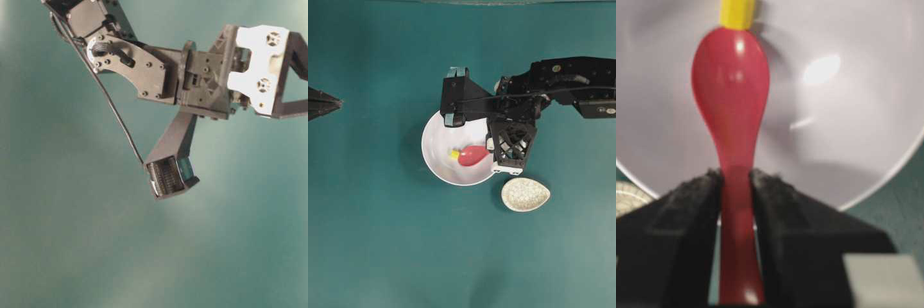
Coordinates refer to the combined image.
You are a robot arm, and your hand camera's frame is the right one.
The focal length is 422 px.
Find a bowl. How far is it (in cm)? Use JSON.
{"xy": [875, 129], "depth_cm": 18.9}
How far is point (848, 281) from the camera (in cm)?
7.5
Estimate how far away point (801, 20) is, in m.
0.21
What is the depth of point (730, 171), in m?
0.17
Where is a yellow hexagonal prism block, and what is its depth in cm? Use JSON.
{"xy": [737, 13], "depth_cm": 19.1}
